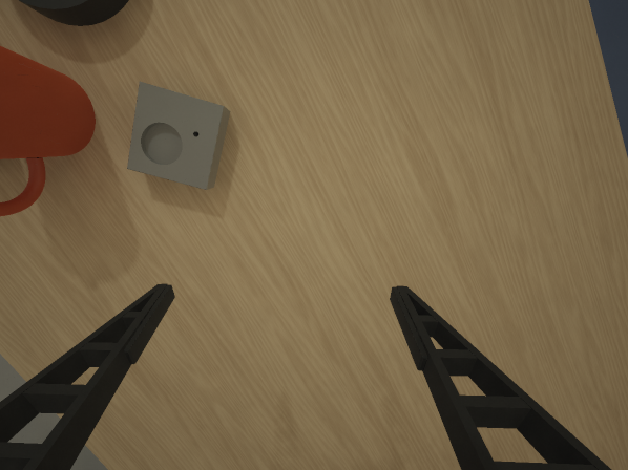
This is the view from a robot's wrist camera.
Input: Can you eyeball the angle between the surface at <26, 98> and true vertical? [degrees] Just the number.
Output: 2
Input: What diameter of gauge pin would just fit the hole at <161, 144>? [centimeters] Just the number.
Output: 3
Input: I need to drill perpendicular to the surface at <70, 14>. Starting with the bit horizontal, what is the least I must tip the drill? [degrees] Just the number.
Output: 0
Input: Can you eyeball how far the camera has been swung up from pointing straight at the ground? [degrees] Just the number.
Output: 17
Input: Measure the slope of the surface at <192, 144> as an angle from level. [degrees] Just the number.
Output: 0
